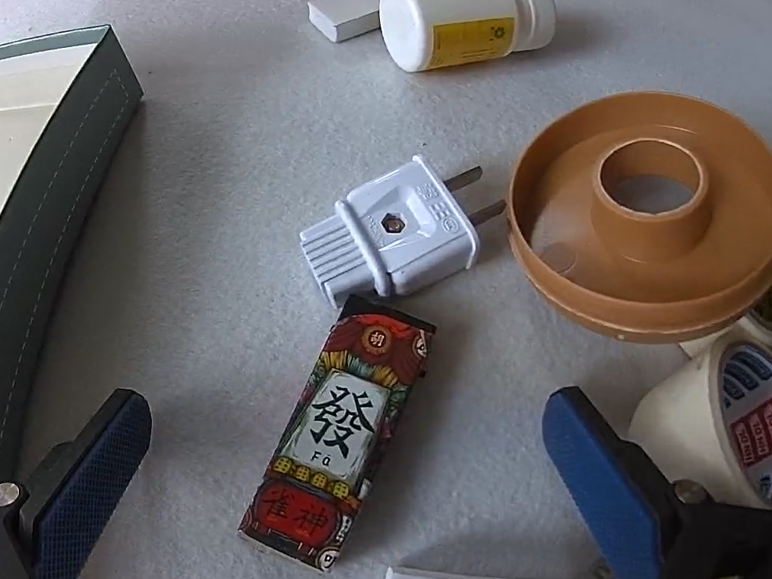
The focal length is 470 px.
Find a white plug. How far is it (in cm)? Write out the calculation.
Position in the image: (400, 233)
Endpoints: (375, 178), (432, 282)
Apparent size = sqrt((432 - 375)^2 + (282 - 178)^2) = 119 px
Actual size ≈ 3.1 cm
Depth = focal length * actual size / apparent size = 470 * 3.1 / 119 = 12.2 cm
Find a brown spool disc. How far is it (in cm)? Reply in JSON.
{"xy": [641, 254], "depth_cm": 9.8}
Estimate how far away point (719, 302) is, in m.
0.078
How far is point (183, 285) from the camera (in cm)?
13.0
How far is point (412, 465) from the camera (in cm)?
10.7
